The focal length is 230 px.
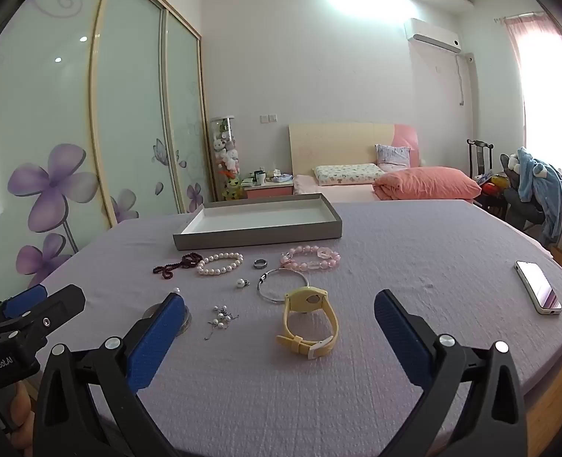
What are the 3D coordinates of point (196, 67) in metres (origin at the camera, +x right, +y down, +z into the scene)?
(-0.900, -1.710, 1.865)

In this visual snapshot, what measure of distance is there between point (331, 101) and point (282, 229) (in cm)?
225.7

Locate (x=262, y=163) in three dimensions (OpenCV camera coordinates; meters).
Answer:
(-0.196, -0.702, 2.406)

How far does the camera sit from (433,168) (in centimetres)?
132.6

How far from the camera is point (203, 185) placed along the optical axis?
7.180ft

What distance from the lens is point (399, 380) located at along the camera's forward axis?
152 mm

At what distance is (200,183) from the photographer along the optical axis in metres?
2.101

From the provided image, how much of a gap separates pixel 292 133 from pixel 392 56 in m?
1.600

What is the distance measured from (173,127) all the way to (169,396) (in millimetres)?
1844

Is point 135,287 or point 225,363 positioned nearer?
point 225,363

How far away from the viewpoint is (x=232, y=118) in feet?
6.910

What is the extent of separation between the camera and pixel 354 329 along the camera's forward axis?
0.731 feet

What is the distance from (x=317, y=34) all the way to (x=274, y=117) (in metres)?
1.149

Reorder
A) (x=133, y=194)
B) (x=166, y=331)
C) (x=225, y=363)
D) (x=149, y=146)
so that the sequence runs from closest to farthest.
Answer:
(x=166, y=331) → (x=225, y=363) → (x=133, y=194) → (x=149, y=146)

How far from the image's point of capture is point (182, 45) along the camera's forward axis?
1.475m

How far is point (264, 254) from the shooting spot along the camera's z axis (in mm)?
393

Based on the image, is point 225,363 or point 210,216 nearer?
point 225,363

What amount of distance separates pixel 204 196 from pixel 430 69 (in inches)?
123.55

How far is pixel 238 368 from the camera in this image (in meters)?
0.189

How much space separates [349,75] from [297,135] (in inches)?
37.20

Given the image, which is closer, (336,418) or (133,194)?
(336,418)

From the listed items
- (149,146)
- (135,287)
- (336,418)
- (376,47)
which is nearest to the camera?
(336,418)

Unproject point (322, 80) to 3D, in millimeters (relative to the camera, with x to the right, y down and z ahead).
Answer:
(442, -1576, 2051)
